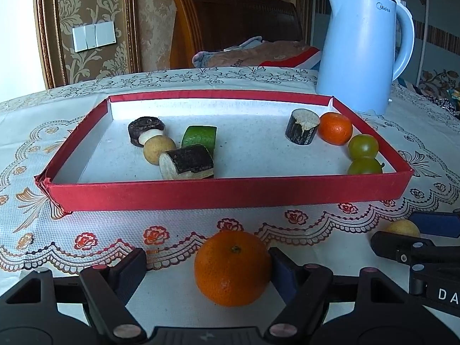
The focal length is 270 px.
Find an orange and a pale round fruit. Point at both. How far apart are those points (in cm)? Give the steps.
Orange: pixel (233, 263), depth ≈ 12.9 cm
Pale round fruit: pixel (160, 144), depth ≈ 24.0 cm
Offset in the image plane ≈ 9.5 cm
Depth offset = 24.0 − 12.9 = 11.1 cm
Distance = √(offset in the image plane² + depth offset²) = √(9.5² + 11.1²) = 14.6 cm
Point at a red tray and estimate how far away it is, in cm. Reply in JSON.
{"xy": [63, 175], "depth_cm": 21.4}
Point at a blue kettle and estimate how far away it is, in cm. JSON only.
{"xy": [359, 69], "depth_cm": 36.9}
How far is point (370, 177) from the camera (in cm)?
18.8
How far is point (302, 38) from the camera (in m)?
2.376
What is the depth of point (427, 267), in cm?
10.2
